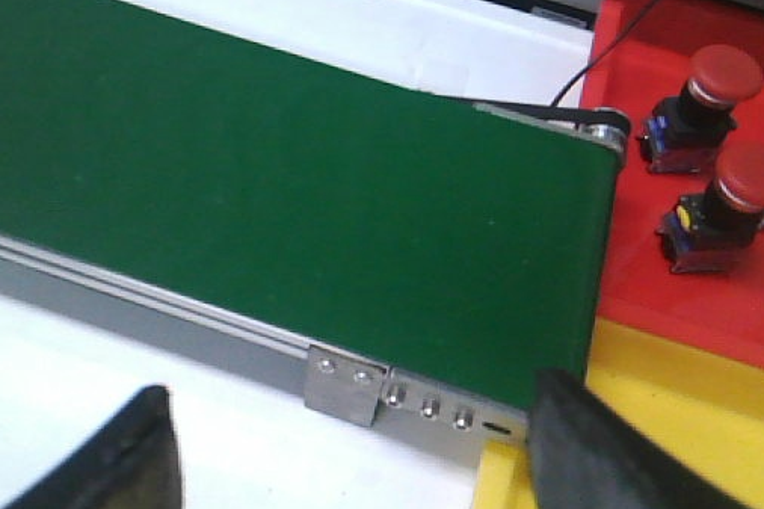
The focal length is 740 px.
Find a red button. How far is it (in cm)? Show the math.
Location: (728, 74)
Edge pixels: (703, 49), (751, 97)
Size in the image = sqrt((751 - 703)**2 + (97 - 49)**2) = 68 px
True size ~ 3.5 cm
Distance from the camera = focal length * true size / size in the image = 740 * 3.5 / 68 = 38.1 cm
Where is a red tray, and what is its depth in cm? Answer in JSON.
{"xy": [740, 316], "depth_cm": 39.7}
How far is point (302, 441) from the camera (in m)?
0.349
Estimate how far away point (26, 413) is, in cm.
34.5
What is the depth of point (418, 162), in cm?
35.2
